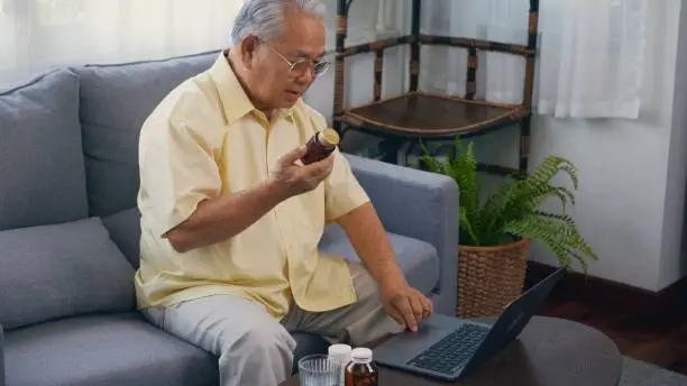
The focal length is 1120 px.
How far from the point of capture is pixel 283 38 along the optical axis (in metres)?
2.36

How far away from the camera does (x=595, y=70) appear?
347cm

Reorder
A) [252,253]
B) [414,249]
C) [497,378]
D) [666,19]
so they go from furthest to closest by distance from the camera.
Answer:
[666,19], [414,249], [252,253], [497,378]

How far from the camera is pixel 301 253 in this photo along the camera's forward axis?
98.3 inches

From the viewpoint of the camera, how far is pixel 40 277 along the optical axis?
235 centimetres

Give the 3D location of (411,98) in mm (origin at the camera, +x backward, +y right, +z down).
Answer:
(-3879, 236, -330)

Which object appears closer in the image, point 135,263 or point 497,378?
point 497,378

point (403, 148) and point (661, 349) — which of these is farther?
point (403, 148)

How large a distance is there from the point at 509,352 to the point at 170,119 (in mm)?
841

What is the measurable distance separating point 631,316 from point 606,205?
14.3 inches

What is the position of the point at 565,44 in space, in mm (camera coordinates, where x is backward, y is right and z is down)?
(-3516, 698, -468)

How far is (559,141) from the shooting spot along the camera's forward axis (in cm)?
366

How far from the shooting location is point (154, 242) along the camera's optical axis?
240 cm

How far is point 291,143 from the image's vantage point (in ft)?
8.34

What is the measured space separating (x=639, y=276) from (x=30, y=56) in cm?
199

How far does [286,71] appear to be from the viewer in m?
2.37

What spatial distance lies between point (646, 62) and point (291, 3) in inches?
56.9

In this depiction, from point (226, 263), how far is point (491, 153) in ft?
5.54

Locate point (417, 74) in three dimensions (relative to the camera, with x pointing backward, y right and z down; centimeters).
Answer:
(-393, 26, -42)

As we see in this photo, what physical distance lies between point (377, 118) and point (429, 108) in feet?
0.80

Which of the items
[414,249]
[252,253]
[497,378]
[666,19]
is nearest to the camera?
[497,378]

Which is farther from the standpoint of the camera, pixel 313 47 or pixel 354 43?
pixel 354 43

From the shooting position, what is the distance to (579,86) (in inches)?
138
